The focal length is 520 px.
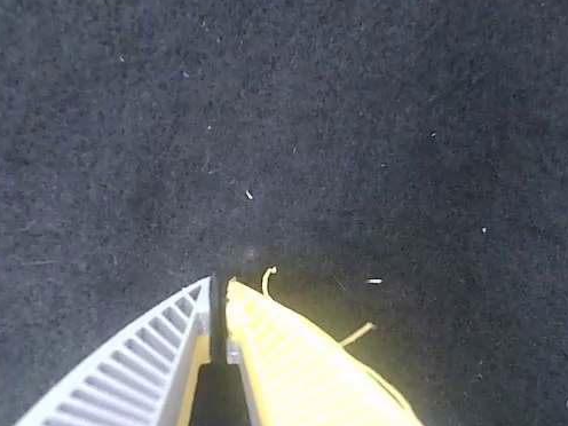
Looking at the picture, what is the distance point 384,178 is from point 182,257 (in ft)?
0.18

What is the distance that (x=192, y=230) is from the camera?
0.12 metres

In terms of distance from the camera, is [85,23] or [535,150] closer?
[85,23]

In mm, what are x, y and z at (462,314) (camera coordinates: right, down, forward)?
(46, 26, 138)

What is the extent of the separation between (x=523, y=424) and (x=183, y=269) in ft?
0.32

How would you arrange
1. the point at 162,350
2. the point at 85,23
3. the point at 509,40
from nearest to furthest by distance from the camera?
the point at 162,350 < the point at 85,23 < the point at 509,40

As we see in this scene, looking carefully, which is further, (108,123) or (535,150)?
(535,150)

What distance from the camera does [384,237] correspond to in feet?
0.44

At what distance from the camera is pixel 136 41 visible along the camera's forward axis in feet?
0.41

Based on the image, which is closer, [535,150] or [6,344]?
[6,344]

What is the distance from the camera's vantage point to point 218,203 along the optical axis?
0.416 feet

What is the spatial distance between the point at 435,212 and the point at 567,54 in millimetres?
58

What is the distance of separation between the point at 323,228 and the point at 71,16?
0.257 ft

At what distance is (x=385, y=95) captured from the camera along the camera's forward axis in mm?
136

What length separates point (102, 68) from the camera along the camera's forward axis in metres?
0.12

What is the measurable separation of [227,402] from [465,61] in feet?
0.35

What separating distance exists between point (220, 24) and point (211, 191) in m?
0.04

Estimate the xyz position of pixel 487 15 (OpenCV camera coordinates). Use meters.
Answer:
(0.054, -0.053, 0.142)

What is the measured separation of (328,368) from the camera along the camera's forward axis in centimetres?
9.5

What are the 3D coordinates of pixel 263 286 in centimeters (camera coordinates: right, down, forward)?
(-0.5, 1.8, 12.7)

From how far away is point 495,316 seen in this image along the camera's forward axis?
139mm

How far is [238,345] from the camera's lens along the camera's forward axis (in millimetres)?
112

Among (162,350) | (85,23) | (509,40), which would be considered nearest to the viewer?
(162,350)
